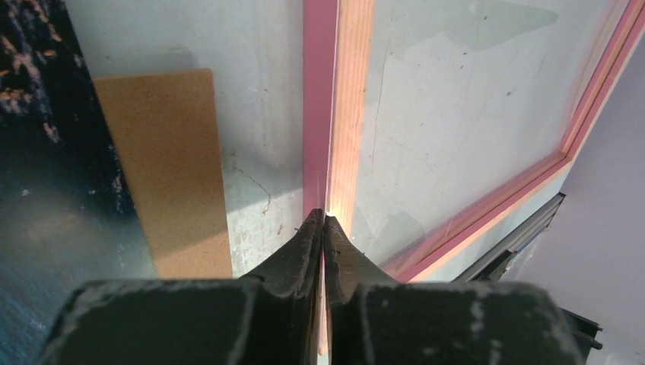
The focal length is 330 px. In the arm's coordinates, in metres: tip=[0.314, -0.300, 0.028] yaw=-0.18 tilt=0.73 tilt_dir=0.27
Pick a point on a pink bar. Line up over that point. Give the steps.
Pink bar: at (319, 28)
Spot straight below the gripper: (295, 201)
Offset right in the image: about 0.009 m
Offset up in the image: about 0.079 m
Image right, in the arm's axes = (cos(yaw), sin(yaw)) = (cos(-0.18), sin(-0.18)) = (0.984, -0.179)
Image up, in the arm's axes = (-sin(yaw), cos(yaw)) = (0.179, 0.984)
Move = offset right * image right + offset up * image up = 0.009 * (0.984, -0.179) + 0.079 * (0.179, 0.984) = (0.023, 0.076) m
Target = tip + move = (0.314, -0.300) + (0.023, 0.076) = (0.337, -0.224) m
Distance to move = sqrt(0.023^2 + 0.076^2) = 0.079 m
Already lined up (within 0.02 m)? 0.079 >= 0.02, so no
